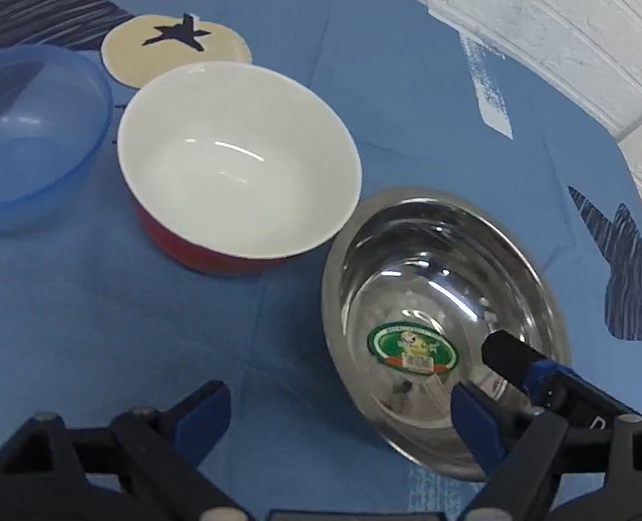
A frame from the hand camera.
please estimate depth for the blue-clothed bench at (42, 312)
168 millimeters.
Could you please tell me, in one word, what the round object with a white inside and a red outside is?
Bowl
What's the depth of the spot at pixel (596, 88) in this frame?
521 millimeters.
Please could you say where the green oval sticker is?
The green oval sticker is in the shiny metal bowl.
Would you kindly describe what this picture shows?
Three bowls, one translucent blue, one red and white, and one shiny metal, sit on a blue cloth with black gripper parts visible along the bottom edge.
